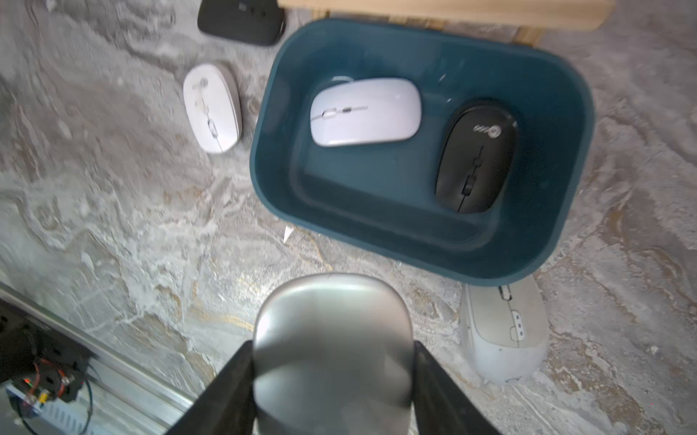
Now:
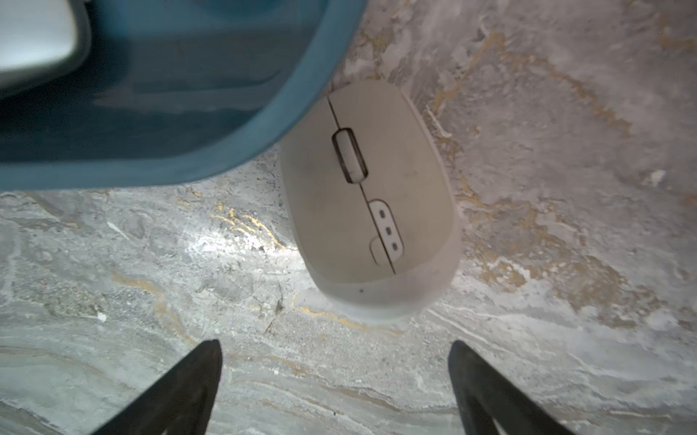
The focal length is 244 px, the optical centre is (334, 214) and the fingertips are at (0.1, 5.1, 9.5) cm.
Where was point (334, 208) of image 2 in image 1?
[494, 308]
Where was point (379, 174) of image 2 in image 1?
[517, 300]
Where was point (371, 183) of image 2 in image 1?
[513, 302]
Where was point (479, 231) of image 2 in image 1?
[551, 346]
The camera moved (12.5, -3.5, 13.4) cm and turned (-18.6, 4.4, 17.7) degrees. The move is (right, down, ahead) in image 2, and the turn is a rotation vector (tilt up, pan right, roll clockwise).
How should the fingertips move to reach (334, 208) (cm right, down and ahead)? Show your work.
Match in image 1: (494, 308)
Lens distortion: small
With the camera's turn undone = (494, 308) rotated by (18.6, -4.4, -17.7) degrees = (471, 178)
Shift in x = 471 - 334 = 137 px
Pixels from centre = 471 - 334 = 137 px
Depth = (focal length * move right - pixels from centre * move ahead) / shift = (244 * 12.5 - 137 * 13.4) / 137 = (3050 - 1835.8) / 137 = 1214.2 / 137 = 8.9 cm
Right of the camera = (x - centre x) * depth / focal length = (334 - 334) * 8.9 / 244 = 0.0 cm
Down from the camera = (y - centre y) * depth / focal length = (208 - 214) * 8.9 / 244 = -0.2 cm
Offset = (right, down, depth) - fingertips = (0.0, -0.2, 8.9) - (0.1, 5.1, 9.5) = (-0.1, -5.3, -0.6) cm
Between the fingers? no
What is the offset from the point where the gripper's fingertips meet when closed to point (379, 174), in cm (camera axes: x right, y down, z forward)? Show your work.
Match in image 1: (517, 300)
Lens distortion: small
With the camera's turn undone = (517, 300) rotated by (18.6, -4.4, -17.7) degrees = (490, 165)
Shift in x = 490 - 379 = 111 px
Pixels from centre = 490 - 334 = 156 px
Depth = (focal length * move right - pixels from centre * move ahead) / shift = (244 * 12.5 - 156 * 13.4) / 111 = (3050 - 2090.4) / 111 = 959.6 / 111 = 8.6 cm
Right of the camera = (x - centre x) * depth / focal length = (379 - 334) * 8.6 / 244 = 1.6 cm
Down from the camera = (y - centre y) * depth / focal length = (174 - 214) * 8.6 / 244 = -1.4 cm
Offset = (right, down, depth) - fingertips = (1.6, -1.4, 8.6) - (0.1, 5.1, 9.5) = (1.5, -6.5, -0.9) cm
Between the fingers? no
